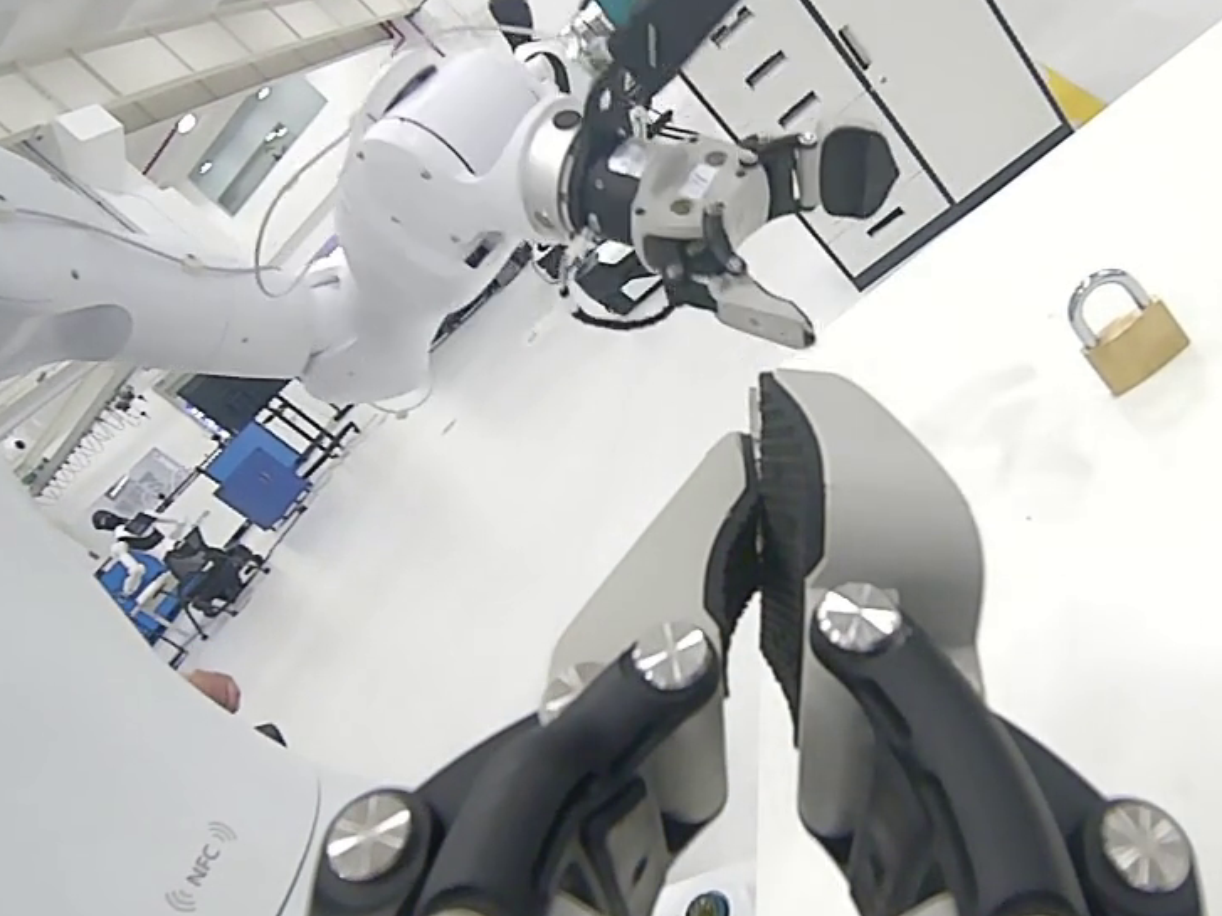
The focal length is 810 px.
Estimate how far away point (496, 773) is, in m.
0.074
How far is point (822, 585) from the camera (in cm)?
9.5
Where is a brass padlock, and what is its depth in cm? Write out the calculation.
Pixel: (1138, 340)
Endpoints: (1084, 352), (1158, 299)
Size in the image = sqrt((1158 - 1084)^2 + (352 - 299)^2) = 91 px
Physical size: about 4.2 cm
Depth = focal length * physical size / size in the image = 810 * 4.2 / 91 = 37.4 cm
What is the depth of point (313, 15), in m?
5.555
